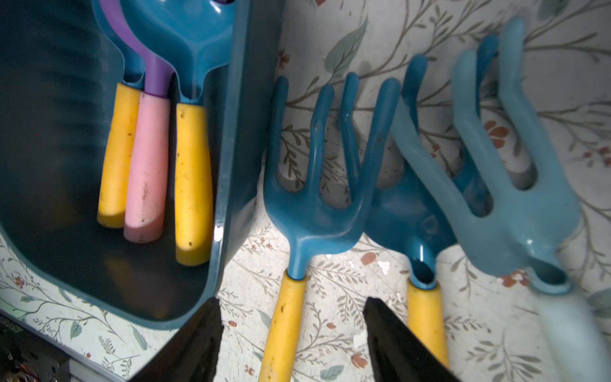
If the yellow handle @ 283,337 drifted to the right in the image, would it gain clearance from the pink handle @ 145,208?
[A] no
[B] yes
B
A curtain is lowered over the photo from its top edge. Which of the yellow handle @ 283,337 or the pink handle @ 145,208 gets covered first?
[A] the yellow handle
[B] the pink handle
B
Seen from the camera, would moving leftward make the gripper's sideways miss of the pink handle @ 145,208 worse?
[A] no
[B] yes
A
